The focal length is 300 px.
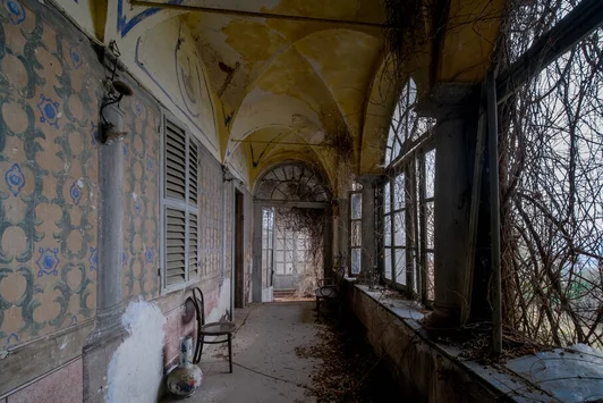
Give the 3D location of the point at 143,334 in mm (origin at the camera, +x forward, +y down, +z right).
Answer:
(2332, 1077, -1286)

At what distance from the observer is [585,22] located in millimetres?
1290

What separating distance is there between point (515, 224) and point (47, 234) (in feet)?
8.07

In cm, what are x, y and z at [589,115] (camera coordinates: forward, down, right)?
(133, -37, 124)

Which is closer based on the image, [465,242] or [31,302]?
[31,302]

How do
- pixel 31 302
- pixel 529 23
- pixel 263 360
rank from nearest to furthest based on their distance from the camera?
pixel 31 302 → pixel 529 23 → pixel 263 360

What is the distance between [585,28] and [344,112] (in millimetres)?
3360

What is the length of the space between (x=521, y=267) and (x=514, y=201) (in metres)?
0.37

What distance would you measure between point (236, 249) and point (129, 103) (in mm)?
4941

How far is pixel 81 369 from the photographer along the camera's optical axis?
63.2 inches

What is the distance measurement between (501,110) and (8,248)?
2.64m

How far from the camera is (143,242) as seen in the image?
2357 millimetres

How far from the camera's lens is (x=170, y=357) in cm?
283

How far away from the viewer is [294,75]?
4522 millimetres

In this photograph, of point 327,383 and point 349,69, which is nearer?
point 327,383

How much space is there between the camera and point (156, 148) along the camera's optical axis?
266cm

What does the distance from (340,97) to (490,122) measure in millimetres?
2966

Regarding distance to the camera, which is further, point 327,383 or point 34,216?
point 327,383

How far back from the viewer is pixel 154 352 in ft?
8.23

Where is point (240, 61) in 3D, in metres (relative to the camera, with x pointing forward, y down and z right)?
(3.95, -1.84, -0.81)

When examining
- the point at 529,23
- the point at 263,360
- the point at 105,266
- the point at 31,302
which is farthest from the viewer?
the point at 263,360

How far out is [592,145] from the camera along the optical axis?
133cm

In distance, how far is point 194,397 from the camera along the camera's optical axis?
2699 mm
